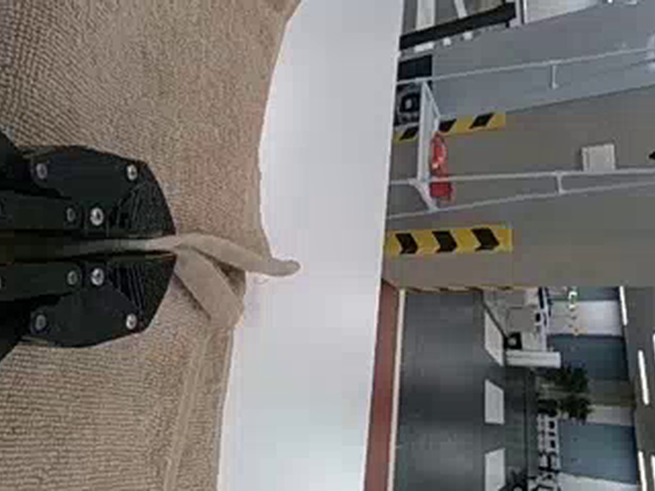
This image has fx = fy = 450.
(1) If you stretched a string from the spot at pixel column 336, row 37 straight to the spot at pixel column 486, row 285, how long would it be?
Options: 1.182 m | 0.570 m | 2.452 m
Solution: 2.452 m
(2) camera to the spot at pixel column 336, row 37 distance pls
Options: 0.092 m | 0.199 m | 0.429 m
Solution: 0.429 m
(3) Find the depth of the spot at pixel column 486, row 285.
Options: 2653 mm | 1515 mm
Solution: 2653 mm
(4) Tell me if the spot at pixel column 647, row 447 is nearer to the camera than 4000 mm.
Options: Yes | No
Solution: No
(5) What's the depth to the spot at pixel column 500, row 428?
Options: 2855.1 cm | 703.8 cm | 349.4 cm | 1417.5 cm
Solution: 703.8 cm
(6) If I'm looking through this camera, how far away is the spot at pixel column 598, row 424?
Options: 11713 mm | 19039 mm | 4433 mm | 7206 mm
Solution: 11713 mm
